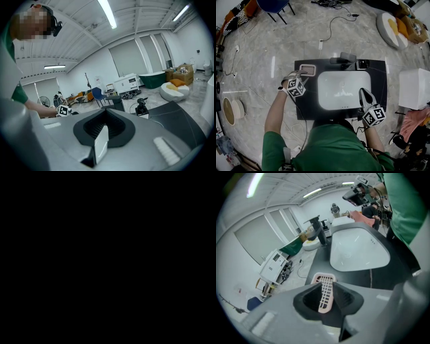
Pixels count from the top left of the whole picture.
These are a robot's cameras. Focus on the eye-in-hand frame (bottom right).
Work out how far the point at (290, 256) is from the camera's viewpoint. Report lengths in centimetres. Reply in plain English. Seen from the camera, the point at (290, 256) lies at a depth of 232.8 centimetres.
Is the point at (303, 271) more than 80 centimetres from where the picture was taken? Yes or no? Yes
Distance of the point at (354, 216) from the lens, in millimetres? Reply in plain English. The point at (354, 216) is at a depth of 1102 millimetres.
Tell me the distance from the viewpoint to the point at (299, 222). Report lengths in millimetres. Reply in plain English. The distance from the camera to the point at (299, 222) is 2975 millimetres.
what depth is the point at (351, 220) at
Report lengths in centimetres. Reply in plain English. The camera is separated from the point at (351, 220) by 133.6 centimetres.
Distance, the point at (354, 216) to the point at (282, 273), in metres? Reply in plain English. The straight-line distance between the point at (354, 216) and the point at (282, 273) is 2.867 metres.
